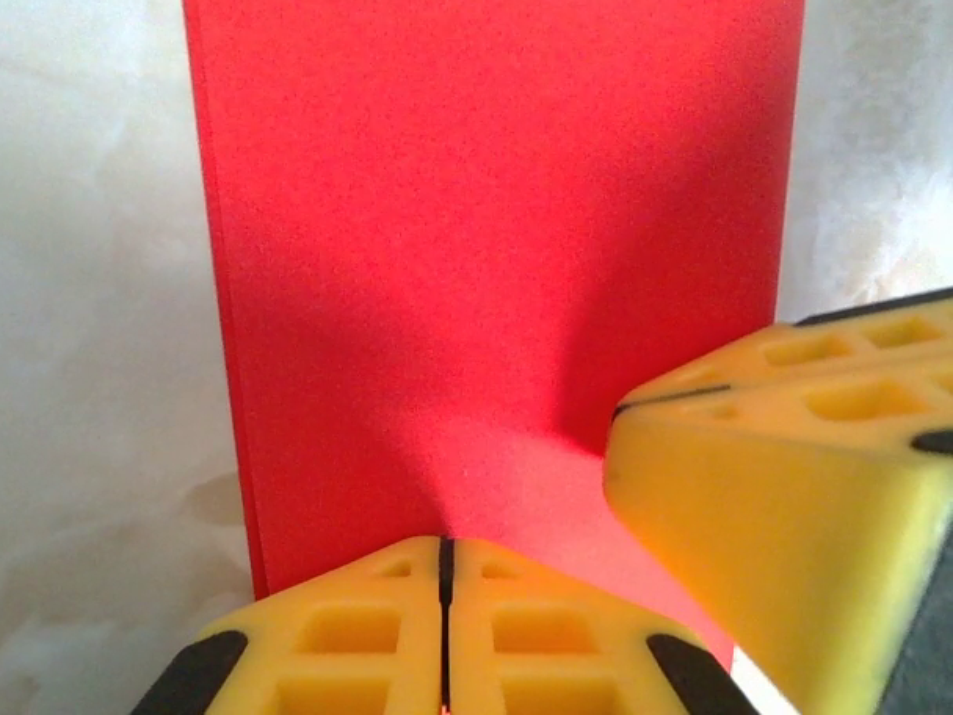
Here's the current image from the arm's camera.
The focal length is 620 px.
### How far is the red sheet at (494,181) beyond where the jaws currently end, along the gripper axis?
2.0 cm.

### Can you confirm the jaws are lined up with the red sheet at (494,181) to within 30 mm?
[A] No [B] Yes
A

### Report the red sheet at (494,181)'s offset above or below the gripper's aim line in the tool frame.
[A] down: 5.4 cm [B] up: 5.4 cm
B

